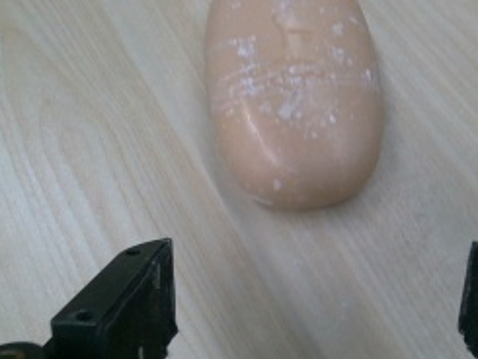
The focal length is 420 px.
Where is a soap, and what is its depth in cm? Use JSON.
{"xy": [293, 79], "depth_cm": 13.2}
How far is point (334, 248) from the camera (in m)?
0.148
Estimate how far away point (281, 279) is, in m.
0.146
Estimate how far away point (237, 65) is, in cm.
13.5
